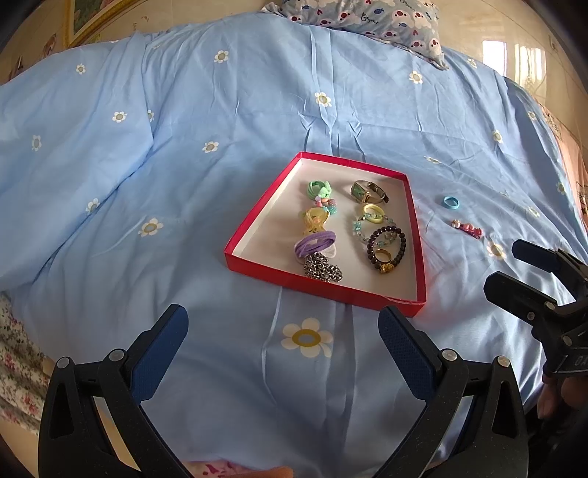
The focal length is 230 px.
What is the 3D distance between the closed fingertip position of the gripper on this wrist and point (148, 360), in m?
0.083

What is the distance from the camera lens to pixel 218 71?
50.3 centimetres

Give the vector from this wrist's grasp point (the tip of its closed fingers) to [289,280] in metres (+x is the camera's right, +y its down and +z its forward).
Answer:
(0.006, 0.004, 0.091)

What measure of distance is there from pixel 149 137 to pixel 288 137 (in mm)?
448

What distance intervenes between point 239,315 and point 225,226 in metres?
0.149

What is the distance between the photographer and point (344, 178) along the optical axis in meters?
0.394

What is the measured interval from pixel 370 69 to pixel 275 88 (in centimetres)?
28.3

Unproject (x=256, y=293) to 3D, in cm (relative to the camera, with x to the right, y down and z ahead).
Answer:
(-2.8, 5.4, 23.3)

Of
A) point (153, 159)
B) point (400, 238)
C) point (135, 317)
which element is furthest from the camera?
point (153, 159)

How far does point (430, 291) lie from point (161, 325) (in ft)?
0.827

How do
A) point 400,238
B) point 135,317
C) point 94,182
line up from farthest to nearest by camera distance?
point 94,182
point 400,238
point 135,317

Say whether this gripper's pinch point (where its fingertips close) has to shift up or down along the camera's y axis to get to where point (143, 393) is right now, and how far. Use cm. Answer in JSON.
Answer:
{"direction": "down", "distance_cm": 1.8}

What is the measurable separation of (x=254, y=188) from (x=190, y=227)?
0.134 meters

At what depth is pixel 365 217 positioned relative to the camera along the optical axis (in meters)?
0.304

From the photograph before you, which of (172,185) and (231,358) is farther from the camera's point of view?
(172,185)

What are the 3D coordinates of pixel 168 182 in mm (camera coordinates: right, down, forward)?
(-264, -136, 461)

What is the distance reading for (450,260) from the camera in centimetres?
23.6

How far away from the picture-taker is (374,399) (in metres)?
0.139

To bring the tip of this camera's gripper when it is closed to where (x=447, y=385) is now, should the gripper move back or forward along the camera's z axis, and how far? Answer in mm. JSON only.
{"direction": "back", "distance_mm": 83}

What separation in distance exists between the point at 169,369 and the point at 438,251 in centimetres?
34.6

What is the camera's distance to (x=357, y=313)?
0.204 meters

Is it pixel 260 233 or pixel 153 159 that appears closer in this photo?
pixel 260 233

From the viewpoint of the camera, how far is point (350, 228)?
0.295m

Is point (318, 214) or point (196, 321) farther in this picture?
point (318, 214)

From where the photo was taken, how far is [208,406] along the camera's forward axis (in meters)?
0.154

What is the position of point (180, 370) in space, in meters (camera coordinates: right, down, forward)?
(-0.100, 0.124, 0.178)

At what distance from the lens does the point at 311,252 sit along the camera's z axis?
248 mm
